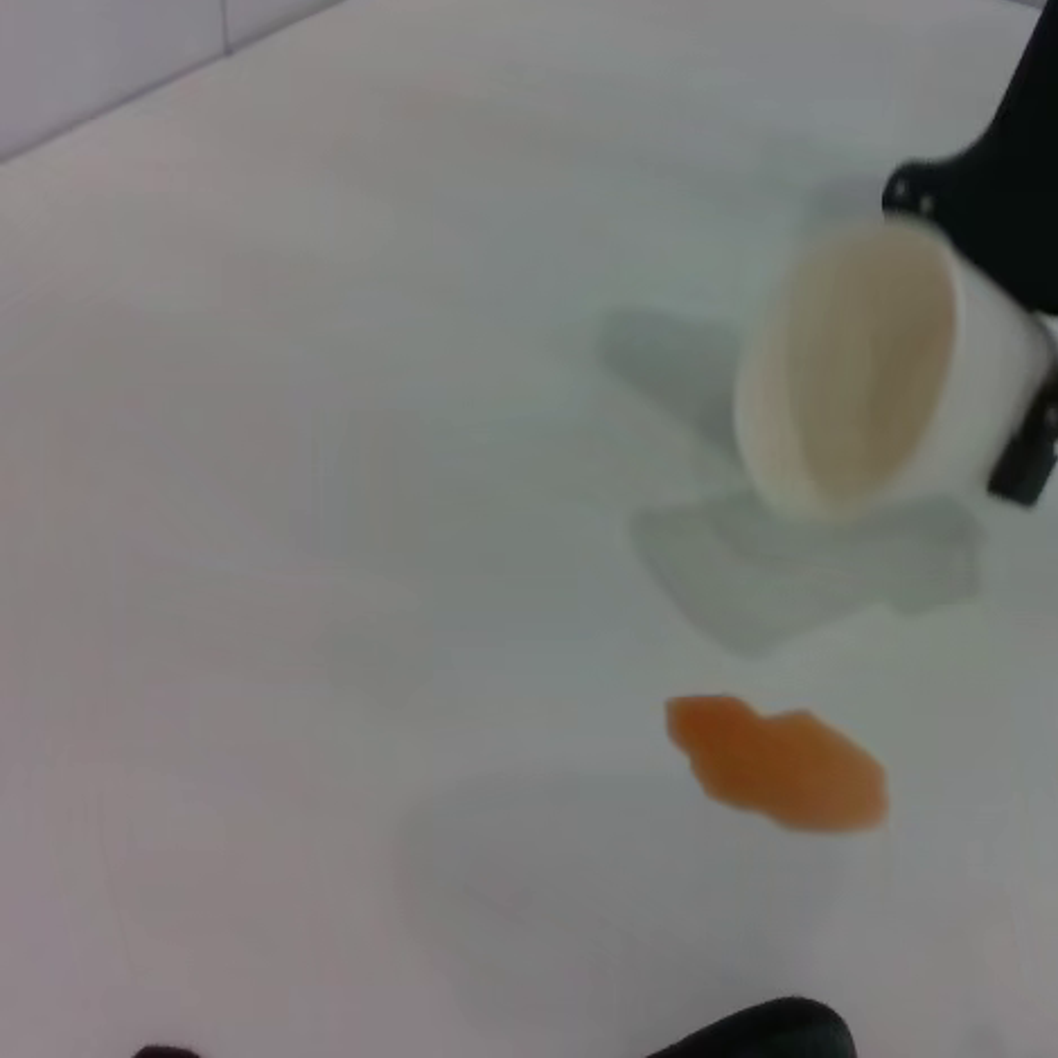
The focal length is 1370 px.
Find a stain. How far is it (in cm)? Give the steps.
Position in the image: (779, 765)
Edges: (672, 743), (888, 789)
Span in pixels = √((888 - 672)² + (789 - 743)²) = 221 px
True span ≈ 5.7 cm
Distance from the camera = focal length · true span / span in pixels = 1370 · 5.7 / 221 = 35.3 cm
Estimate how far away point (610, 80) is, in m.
0.661
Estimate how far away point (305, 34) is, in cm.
63.8
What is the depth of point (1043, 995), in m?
0.315
